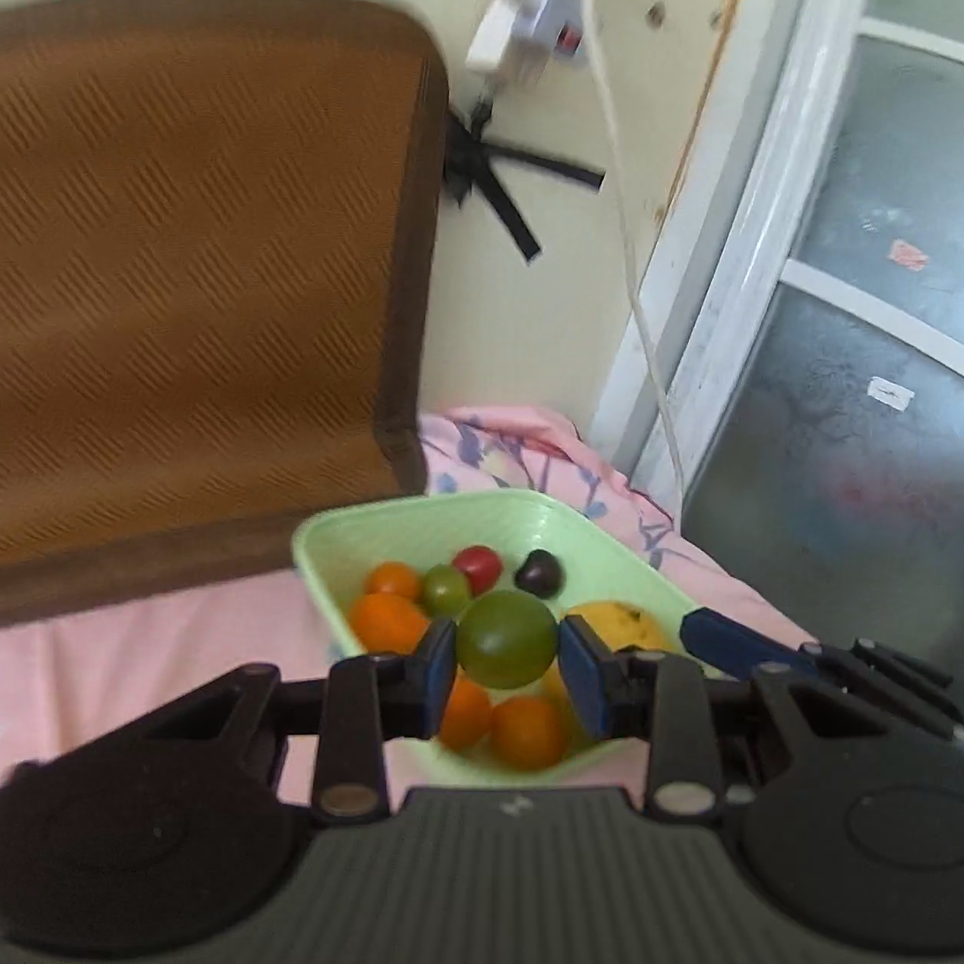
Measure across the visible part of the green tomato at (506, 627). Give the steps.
Actual size ≈ 2.7 cm
Edge pixels: (506, 590), (506, 689)
Size in the image = 689 − 590 = 99 px
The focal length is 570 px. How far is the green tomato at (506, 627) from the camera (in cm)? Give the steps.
Depth = focal length × actual size / size in the image = 570 × 2.7 / 99 = 15.5 cm
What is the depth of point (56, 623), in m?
0.21
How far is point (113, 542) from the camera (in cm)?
26.3
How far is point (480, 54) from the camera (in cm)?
28.2
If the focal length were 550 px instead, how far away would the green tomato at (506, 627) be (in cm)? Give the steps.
Depth = focal length × actual size / size in the image = 550 × 2.7 / 99 = 15.0 cm
